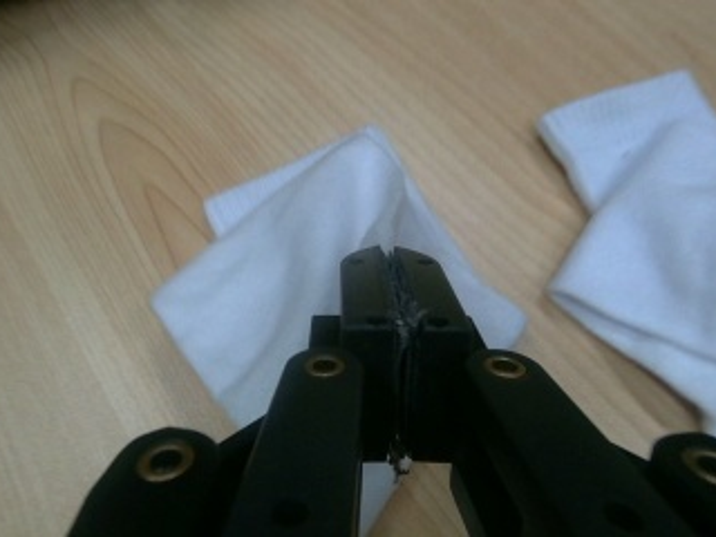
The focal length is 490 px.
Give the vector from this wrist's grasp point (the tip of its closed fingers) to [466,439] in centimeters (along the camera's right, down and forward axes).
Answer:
(1.3, 2.0, -3.7)

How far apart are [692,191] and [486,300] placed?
0.239 feet

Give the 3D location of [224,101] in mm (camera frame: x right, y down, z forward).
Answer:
(-55, -69, 198)

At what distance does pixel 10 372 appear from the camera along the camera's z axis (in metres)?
0.15

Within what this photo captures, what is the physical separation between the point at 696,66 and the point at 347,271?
0.21 metres

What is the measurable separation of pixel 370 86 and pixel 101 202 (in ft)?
0.38

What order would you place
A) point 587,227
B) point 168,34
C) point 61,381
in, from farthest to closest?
point 168,34
point 587,227
point 61,381

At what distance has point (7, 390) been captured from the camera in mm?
146

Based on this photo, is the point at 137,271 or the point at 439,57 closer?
the point at 137,271

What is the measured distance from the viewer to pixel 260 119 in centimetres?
19.5

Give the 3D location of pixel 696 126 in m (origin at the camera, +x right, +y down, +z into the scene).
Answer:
(0.121, -0.051, 0.178)

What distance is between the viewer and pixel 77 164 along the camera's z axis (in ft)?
0.60

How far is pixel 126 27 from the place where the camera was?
0.706ft

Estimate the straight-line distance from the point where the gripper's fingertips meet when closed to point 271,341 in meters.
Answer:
0.04

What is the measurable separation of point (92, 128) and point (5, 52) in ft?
0.21

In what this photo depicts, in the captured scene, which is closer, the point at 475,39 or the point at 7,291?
the point at 7,291

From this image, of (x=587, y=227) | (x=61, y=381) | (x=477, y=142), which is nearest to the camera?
(x=61, y=381)

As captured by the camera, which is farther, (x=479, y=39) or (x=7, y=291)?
(x=479, y=39)

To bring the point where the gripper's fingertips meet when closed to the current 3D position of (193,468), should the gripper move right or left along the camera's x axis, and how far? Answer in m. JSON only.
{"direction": "left", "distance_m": 0.023}

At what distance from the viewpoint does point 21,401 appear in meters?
0.14

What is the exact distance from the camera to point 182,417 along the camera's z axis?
14.4cm

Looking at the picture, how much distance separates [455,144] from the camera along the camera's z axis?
19.3cm

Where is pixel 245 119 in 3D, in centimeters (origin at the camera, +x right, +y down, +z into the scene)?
(-4.6, -6.0, 19.5)

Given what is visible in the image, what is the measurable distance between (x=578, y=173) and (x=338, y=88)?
0.328ft

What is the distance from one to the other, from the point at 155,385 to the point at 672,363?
15.7 centimetres

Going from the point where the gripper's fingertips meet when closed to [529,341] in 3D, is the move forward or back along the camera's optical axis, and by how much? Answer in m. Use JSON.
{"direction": "forward", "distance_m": 0.047}

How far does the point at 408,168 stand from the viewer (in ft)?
0.61
